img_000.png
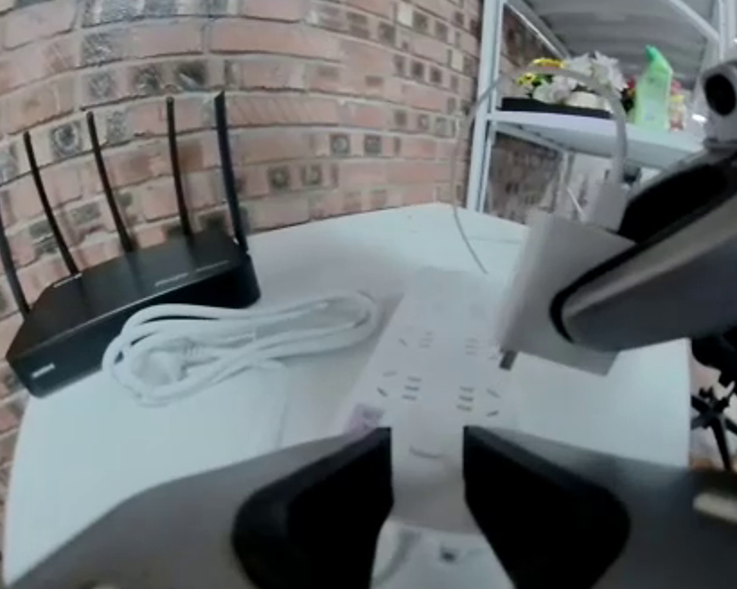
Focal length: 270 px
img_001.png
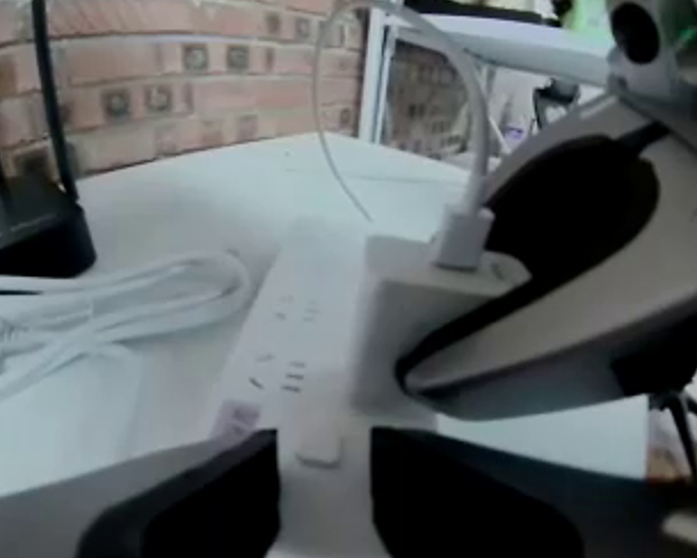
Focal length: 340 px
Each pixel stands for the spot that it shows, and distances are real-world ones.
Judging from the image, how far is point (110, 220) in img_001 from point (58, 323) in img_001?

6.9 in

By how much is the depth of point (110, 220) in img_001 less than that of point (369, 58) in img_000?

6.1 in

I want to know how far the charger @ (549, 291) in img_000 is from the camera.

3.1 in

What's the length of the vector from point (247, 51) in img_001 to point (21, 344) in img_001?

21.0 in

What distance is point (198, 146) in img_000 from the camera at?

14.2 in

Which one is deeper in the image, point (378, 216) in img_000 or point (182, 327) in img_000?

point (378, 216) in img_000

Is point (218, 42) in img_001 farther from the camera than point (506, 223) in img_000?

no

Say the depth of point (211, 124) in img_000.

14.1 in

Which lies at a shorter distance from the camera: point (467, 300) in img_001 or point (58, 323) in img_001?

point (467, 300) in img_001

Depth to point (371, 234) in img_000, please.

17.8 in

